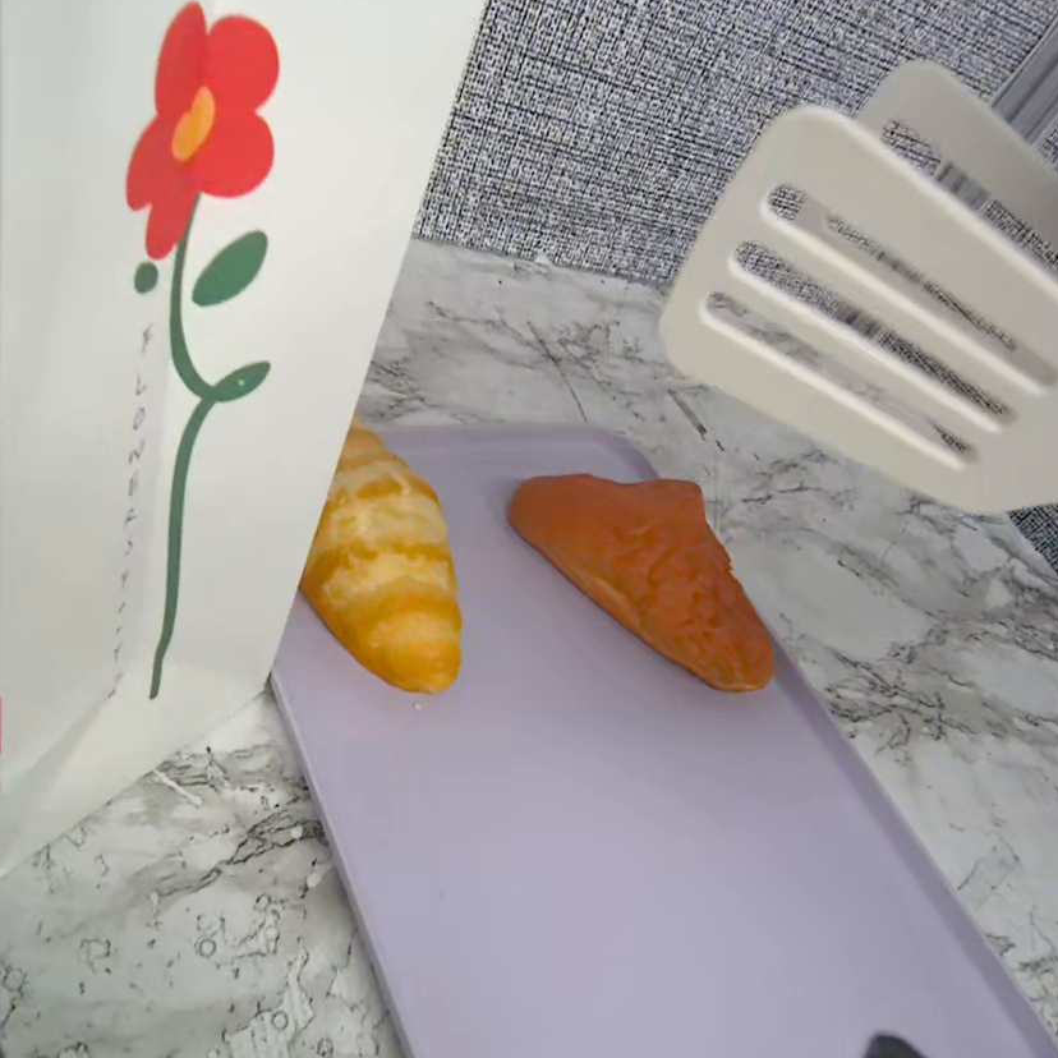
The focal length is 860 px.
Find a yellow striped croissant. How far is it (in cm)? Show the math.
Location: (376, 569)
Edge pixels: (366, 666), (425, 481)
Apparent size = sqrt((425 - 366)**2 + (666 - 481)**2) = 194 px
True size ~ 7.6 cm
Depth = focal length * true size / apparent size = 860 * 7.6 / 194 = 33.7 cm
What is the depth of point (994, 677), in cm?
52.5
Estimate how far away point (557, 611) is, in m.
0.413
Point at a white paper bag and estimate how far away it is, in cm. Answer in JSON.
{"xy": [0, 95], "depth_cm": 10.5}
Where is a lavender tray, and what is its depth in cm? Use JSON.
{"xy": [657, 905], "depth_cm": 33.5}
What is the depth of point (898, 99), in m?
0.208
